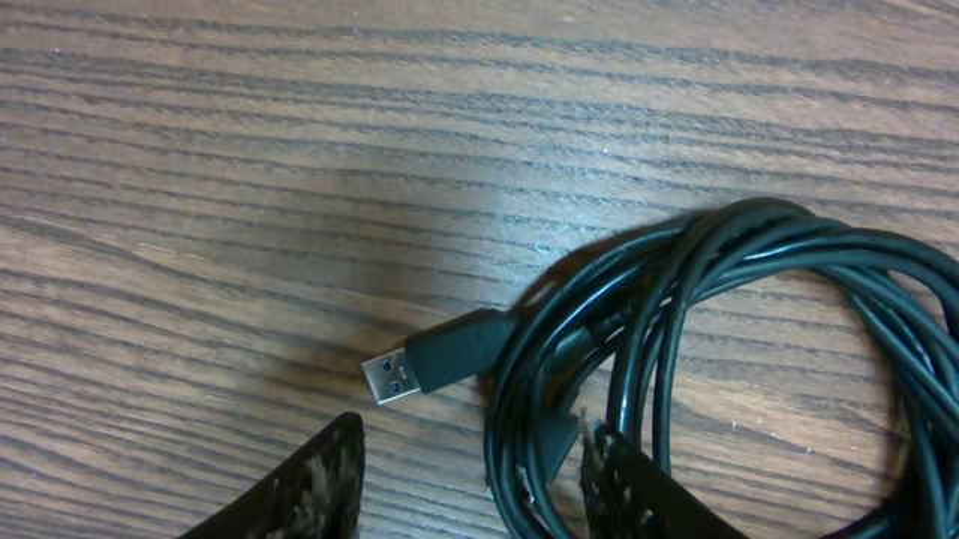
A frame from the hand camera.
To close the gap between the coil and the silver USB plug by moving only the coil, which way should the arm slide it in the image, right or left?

left

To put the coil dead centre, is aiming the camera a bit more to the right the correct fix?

yes

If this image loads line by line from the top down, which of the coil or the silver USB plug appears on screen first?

the coil

